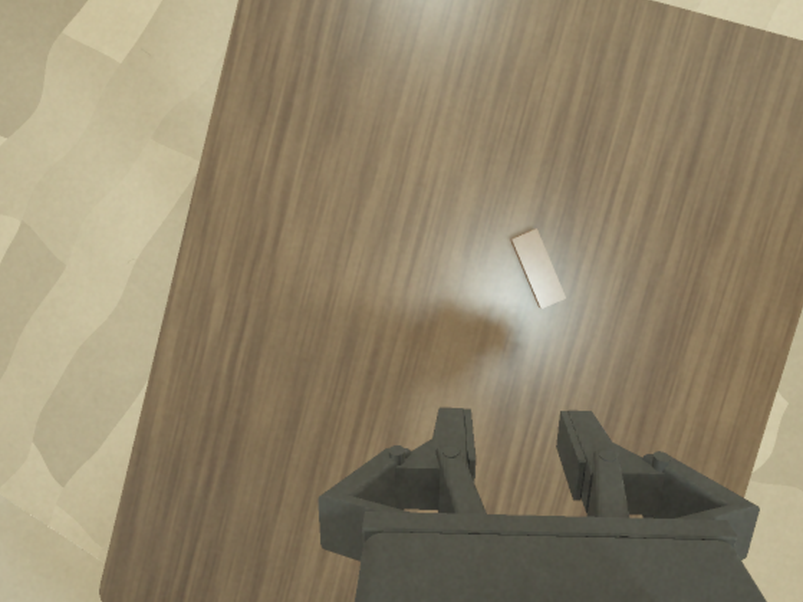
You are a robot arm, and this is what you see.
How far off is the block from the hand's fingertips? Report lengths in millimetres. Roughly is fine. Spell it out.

one hundred seventy-six millimetres

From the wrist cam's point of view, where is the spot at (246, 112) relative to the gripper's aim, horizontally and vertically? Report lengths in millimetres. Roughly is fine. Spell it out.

one hundred forty-six millimetres to the left; eighty-five millimetres up

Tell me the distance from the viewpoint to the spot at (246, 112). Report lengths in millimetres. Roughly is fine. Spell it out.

three hundred fifty-five millimetres

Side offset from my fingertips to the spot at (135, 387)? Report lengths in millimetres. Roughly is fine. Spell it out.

two hundred twenty-one millimetres to the left

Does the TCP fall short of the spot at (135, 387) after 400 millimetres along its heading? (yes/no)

no

